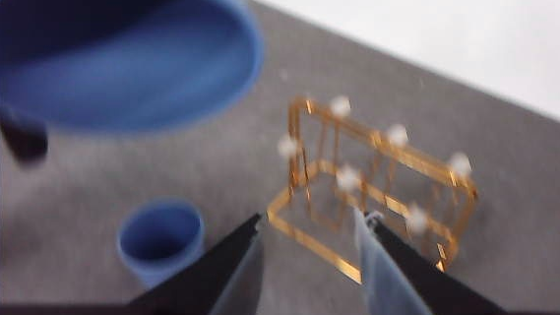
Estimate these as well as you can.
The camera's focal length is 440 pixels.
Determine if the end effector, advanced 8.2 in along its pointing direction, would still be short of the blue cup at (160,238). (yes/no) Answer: yes
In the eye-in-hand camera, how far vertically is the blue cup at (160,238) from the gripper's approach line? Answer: 9 in down
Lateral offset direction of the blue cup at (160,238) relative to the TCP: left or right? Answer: left
